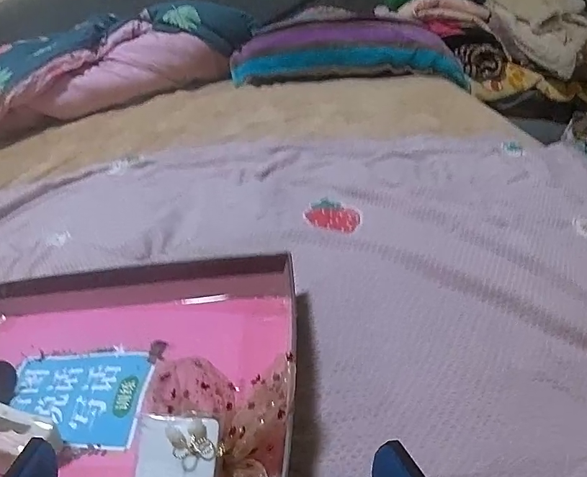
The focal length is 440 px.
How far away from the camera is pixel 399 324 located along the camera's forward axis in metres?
0.30

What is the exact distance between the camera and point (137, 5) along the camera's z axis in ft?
5.74

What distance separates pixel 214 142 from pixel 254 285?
456mm

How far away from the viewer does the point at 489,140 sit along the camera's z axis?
2.077ft

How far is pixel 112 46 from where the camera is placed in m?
1.21

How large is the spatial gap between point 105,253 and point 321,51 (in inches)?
34.73

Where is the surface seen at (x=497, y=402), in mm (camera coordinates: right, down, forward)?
(129, 91, 237)

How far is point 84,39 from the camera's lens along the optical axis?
3.827 feet

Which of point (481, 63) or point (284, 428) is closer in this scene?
point (284, 428)

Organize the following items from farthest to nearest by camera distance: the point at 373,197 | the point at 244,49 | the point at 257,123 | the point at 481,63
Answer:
the point at 481,63
the point at 244,49
the point at 257,123
the point at 373,197

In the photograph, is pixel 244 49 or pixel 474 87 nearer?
pixel 244 49

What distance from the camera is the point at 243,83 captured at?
3.731 ft

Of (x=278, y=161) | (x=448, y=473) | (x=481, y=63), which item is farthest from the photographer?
(x=481, y=63)

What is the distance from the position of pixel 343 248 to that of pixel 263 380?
19.3 cm

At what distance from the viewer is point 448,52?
1.13 m

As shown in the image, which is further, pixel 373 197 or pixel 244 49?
pixel 244 49

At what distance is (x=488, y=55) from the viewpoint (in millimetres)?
1373

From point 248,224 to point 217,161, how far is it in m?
0.20

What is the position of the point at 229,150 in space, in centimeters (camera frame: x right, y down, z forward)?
(-9.1, -13.2, 64.9)

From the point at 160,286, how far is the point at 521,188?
16.58 inches

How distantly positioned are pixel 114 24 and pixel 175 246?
118.8 cm

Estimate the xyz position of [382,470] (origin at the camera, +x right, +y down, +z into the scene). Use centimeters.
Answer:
(2.5, 5.8, 10.3)

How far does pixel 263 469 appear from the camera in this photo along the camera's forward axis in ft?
0.63
